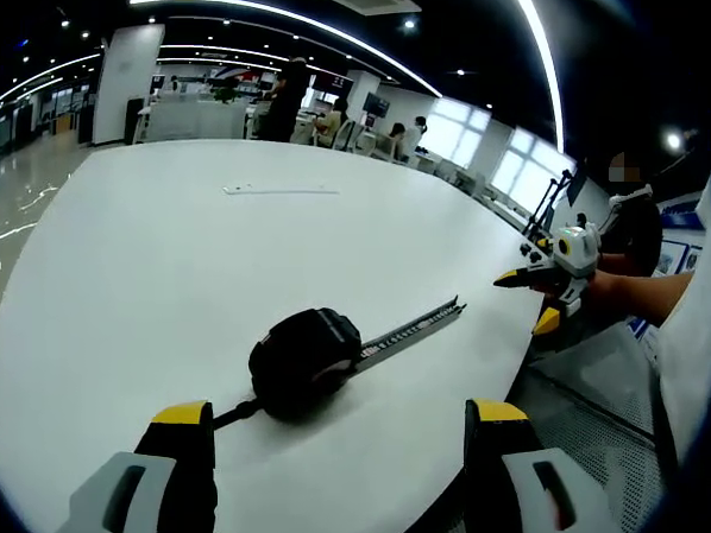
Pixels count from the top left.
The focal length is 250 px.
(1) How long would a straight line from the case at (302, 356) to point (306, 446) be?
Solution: 8.7 cm
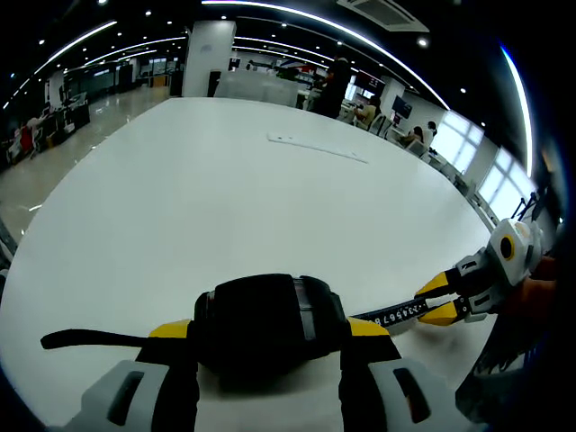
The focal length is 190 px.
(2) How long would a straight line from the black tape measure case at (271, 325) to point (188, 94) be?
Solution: 561.8 cm
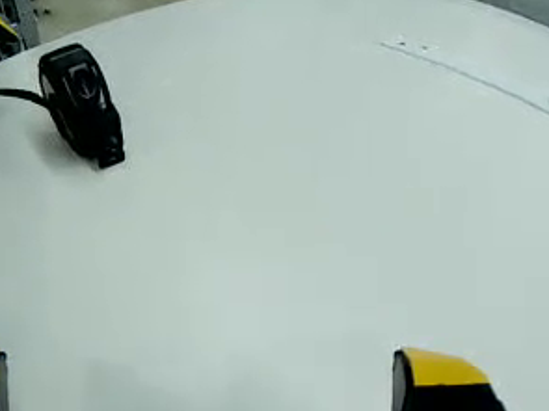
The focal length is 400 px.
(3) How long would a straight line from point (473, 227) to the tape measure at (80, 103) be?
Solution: 30.5 cm
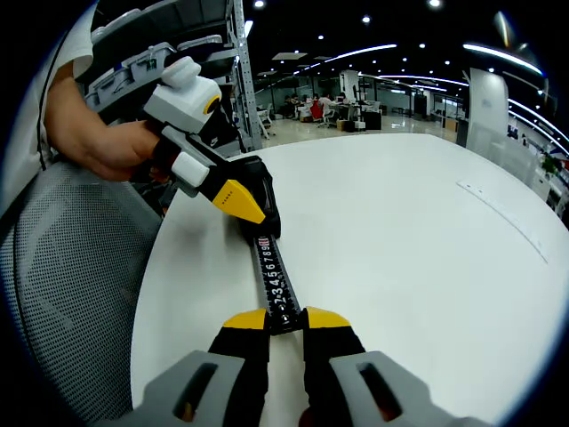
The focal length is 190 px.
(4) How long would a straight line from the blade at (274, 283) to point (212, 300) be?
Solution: 6.6 cm
